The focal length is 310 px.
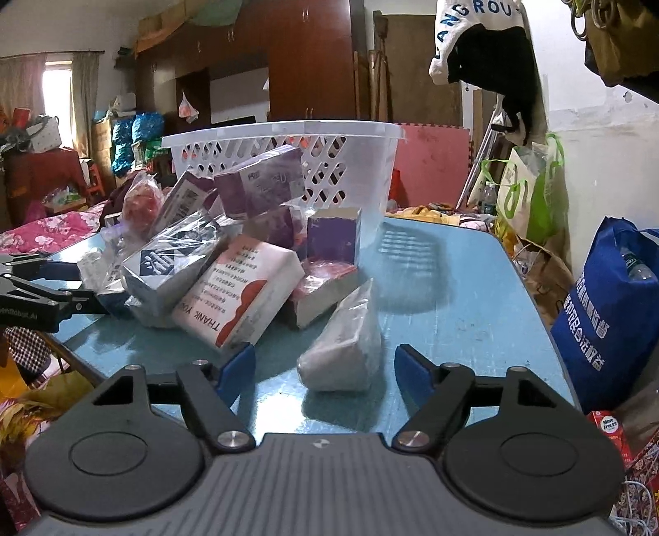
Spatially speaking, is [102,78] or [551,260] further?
[102,78]

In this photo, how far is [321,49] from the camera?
202.6 centimetres

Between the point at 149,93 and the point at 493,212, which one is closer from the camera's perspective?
the point at 493,212

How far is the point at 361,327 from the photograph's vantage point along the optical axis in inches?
5.70

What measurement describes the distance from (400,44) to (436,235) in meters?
2.85

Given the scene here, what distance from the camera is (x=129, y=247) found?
21.1 cm

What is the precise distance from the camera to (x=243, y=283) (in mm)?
169

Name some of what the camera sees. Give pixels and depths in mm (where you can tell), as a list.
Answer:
- white wrapped packet (342, 351): 133 mm
- blue bag (609, 297)
- basket (288, 136): 256 mm

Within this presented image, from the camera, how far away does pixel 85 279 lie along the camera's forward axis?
18.1cm

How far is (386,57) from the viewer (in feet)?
7.55

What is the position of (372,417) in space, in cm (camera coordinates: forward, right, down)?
(13.2, 2.2, 6.6)

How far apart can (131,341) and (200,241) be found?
0.09 m

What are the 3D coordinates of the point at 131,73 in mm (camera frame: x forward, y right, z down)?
(2652, -2444, -2560)

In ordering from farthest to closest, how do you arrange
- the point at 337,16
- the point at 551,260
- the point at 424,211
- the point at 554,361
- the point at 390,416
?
the point at 337,16 > the point at 424,211 > the point at 551,260 > the point at 554,361 > the point at 390,416

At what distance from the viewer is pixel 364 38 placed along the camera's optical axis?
7.122 ft

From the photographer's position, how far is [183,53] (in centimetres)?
235.4

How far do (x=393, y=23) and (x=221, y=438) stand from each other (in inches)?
128.06

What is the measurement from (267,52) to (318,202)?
2.73 metres
